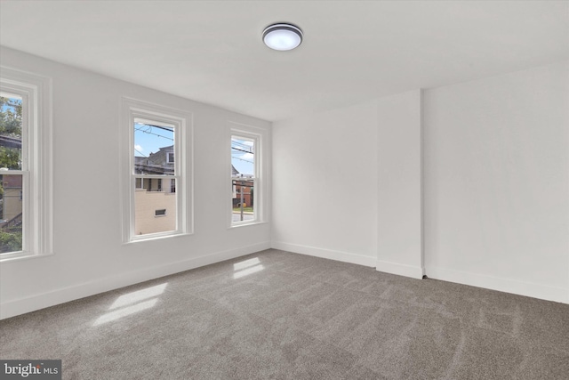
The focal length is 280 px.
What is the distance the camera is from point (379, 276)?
387 cm

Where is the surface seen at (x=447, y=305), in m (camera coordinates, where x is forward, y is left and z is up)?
(2.90, -1.67, -1.18)

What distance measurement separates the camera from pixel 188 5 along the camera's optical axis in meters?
2.06

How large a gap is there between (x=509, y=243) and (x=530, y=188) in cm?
66

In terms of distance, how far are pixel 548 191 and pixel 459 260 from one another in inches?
47.6

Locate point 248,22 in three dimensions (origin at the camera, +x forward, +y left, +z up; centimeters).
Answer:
(227, 29, 134)

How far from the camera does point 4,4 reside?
204cm

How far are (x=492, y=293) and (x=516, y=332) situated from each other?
3.19 feet

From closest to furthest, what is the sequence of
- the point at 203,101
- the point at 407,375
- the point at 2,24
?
the point at 407,375, the point at 2,24, the point at 203,101

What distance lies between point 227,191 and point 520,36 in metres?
4.02

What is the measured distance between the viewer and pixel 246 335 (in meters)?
2.34

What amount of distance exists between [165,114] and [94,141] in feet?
3.27

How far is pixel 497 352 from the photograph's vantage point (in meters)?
2.09

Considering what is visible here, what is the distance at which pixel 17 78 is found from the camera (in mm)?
2715

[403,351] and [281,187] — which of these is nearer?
[403,351]

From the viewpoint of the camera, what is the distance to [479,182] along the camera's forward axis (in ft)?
11.3

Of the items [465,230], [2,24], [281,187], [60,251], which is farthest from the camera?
[281,187]

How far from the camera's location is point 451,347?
216 cm

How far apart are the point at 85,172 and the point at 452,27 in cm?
387

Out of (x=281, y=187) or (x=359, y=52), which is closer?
(x=359, y=52)

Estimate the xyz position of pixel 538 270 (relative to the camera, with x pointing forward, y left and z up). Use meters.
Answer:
(3.11, -2.79, -0.89)

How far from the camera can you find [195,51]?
2.72m
